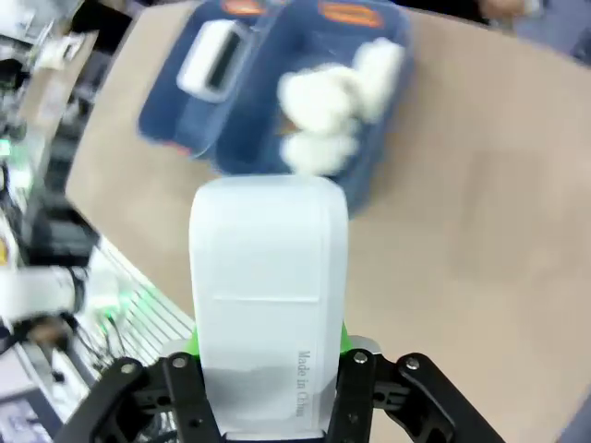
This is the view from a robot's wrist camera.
Which is closer to where the photo was taken from, the white rounded plastic digital clock at (267, 295) or the point at (524, 236)?
The white rounded plastic digital clock at (267, 295).
Which is closer to where the photo was taken from, the point at (430, 331) or the point at (73, 127)?
The point at (430, 331).
Which is closer to where the photo was taken from, the point at (345, 140) or the point at (58, 81)?
The point at (345, 140).
The point at (102, 333) is how far from the camera? A rough figure will do. Write numbers in words.
Eight hundred thirty-five millimetres.
distance from the white rounded plastic digital clock at (267, 295) to the point at (345, 140)? A rough figure will do. Write numbers in words.
Three hundred twenty-seven millimetres.
Camera-to-point at (154, 326) range? A rough figure will do. Write numbers in words.
Seven hundred seventy-eight millimetres.
